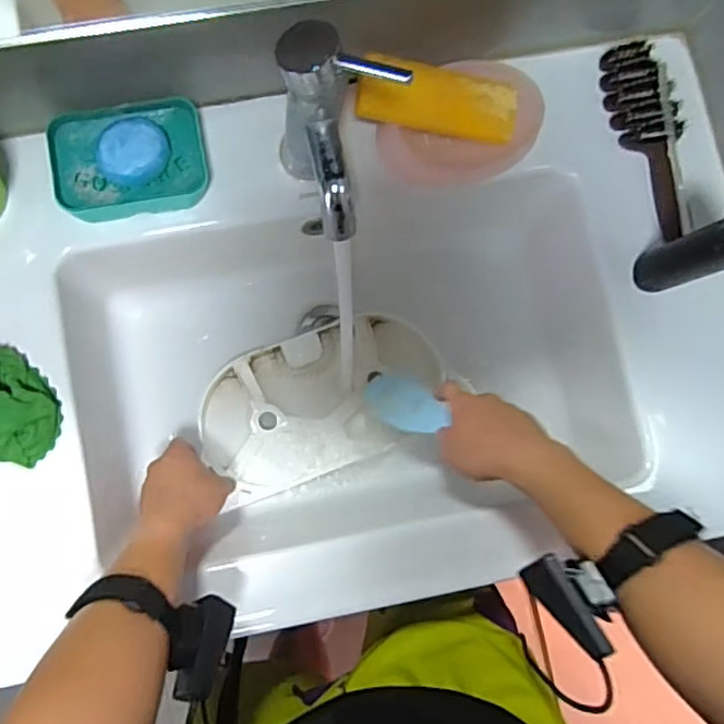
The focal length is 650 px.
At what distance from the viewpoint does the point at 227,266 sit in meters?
0.719

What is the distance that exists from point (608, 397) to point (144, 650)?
1.567 feet

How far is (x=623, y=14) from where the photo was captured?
64.7 centimetres

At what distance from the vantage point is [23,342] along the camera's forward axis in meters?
0.568

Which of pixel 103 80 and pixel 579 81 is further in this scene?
pixel 579 81

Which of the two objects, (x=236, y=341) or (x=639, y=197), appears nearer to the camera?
(x=639, y=197)

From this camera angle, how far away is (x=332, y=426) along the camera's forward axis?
70.9 centimetres

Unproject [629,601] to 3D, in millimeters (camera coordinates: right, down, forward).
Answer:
(169, 153, 444)

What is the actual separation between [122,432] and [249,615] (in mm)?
237

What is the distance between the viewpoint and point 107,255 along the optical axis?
0.661m

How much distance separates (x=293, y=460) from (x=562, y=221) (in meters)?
0.365

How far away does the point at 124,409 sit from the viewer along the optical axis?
2.196ft

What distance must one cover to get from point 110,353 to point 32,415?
0.149 m

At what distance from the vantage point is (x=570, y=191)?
643mm

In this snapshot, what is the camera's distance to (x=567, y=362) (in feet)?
2.308

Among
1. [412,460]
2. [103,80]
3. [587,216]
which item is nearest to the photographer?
[103,80]

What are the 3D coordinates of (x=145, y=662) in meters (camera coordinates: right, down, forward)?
(-0.141, 0.195, 0.414)

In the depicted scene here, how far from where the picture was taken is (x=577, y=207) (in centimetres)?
64.4

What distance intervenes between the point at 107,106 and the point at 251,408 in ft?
1.093

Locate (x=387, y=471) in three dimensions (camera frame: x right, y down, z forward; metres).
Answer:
(0.024, 0.116, 0.704)

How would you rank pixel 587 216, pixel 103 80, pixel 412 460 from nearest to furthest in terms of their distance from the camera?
1. pixel 103 80
2. pixel 587 216
3. pixel 412 460

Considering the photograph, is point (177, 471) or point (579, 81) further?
point (579, 81)

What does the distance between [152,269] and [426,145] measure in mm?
314
